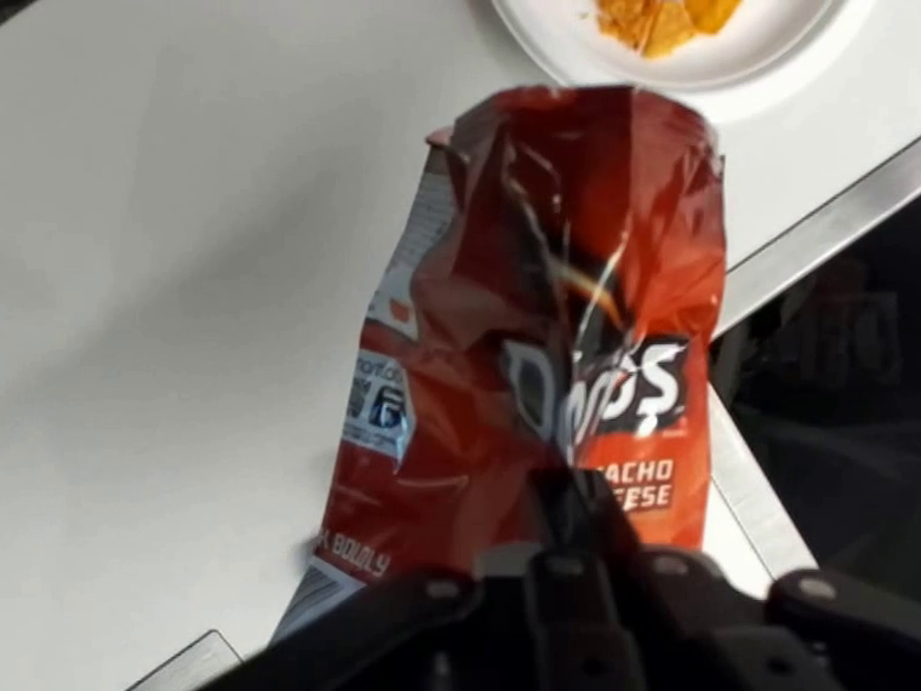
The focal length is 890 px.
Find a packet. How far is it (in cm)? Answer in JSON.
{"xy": [455, 472], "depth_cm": 17.3}
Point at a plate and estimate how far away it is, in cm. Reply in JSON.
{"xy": [800, 49], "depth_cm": 30.4}
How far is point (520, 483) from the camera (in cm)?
16.4
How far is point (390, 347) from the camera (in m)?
0.18
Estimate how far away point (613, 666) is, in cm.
9.7
